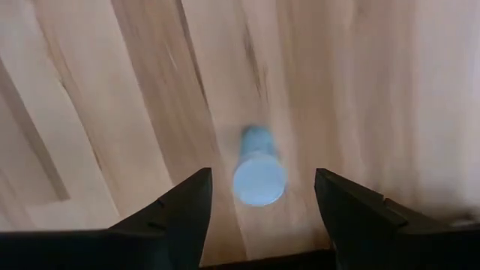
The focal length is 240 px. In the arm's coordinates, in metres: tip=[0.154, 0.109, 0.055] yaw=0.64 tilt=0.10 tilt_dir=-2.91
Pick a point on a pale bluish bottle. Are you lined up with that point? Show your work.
Pale bluish bottle: pixel (258, 176)
Going straight down, the gripper lands at: (268, 166)
Error right in the picture ≈ -0.005 m
Error up in the picture ≈ -0.005 m
Picture right, in the arm's axes = (cos(yaw), sin(yaw)) = (cos(0.64), sin(0.64)) = (0.802, 0.597)
Picture up, in the arm's axes = (-sin(yaw), cos(yaw)) = (-0.597, 0.802)
Move = error right × picture right + error up × picture up = -0.005 × (0.802, 0.597) + (-0.005) × (-0.597, 0.802) = (-0.001, -0.007) m
New position = tip + move = (0.154, 0.109) + (-0.001, -0.007) = (0.153, 0.102) m
Length of the move = √((-0.001)² + (-0.007)²) = 0.007 m
Lined up (within 0.02 m)? 0.007 < 0.02, so yes
